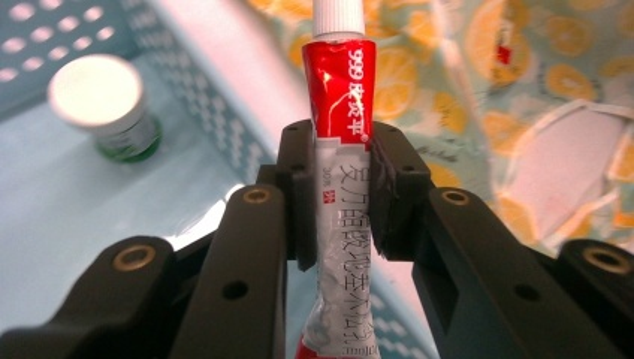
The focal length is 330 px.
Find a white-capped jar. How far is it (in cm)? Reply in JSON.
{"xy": [96, 86], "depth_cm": 16.3}
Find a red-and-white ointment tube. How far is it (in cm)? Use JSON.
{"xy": [340, 54], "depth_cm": 7.9}
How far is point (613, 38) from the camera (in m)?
0.305
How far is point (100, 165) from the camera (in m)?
0.204
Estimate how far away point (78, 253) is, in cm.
18.8
